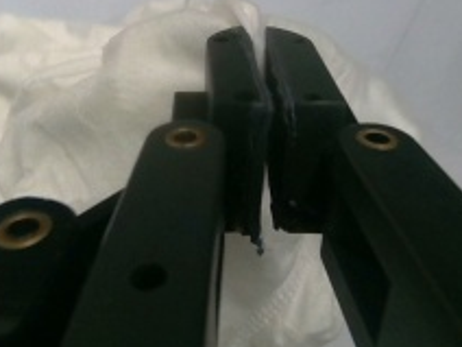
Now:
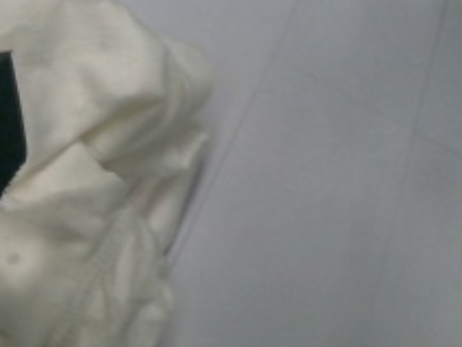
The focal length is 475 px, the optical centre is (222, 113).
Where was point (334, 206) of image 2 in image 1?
hidden
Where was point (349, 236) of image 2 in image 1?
hidden
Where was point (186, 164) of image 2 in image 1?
hidden
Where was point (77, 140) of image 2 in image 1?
hidden
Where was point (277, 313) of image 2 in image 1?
hidden
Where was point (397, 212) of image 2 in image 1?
out of view
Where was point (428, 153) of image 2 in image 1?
out of view
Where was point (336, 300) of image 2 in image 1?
hidden
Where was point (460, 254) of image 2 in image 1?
out of view
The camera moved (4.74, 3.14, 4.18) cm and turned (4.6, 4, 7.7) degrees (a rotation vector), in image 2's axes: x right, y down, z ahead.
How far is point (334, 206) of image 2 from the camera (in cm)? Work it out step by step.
Match in image 1: hidden, so can't triangulate
Depth ≈ 23.6 cm
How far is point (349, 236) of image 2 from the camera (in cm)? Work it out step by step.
Match in image 1: hidden, so can't triangulate
Depth ≈ 23.0 cm
